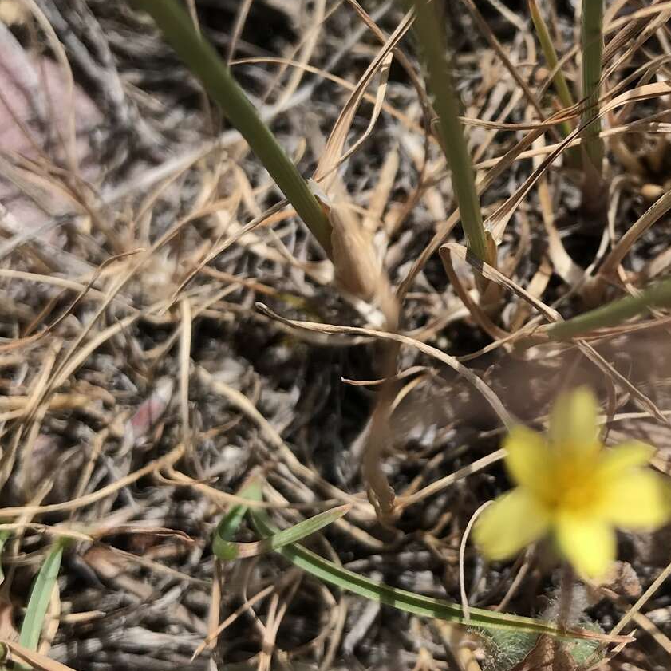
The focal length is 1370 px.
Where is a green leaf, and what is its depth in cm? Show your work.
Location: (408, 597)
Edge pixels: (251, 525), (594, 645)
Apparent span = sqrt((594 - 251)^2 + (645 - 525)^2) = 363 px
Physical span: about 4.5 cm
Depth = focal length * physical span / apparent span = 1370 * 4.5 / 363 = 17.0 cm
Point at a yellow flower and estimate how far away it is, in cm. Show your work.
Location: (574, 491)
Edge pixels: (477, 522), (655, 471)
Apparent span = sqrt((655 - 477)^2 + (522 - 471)^2) = 185 px
Physical span: about 1.9 cm
Depth = focal length * physical span / apparent span = 1370 * 1.9 / 185 = 14.1 cm
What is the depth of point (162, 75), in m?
0.207
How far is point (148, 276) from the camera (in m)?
0.198
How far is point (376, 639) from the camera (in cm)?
18.7
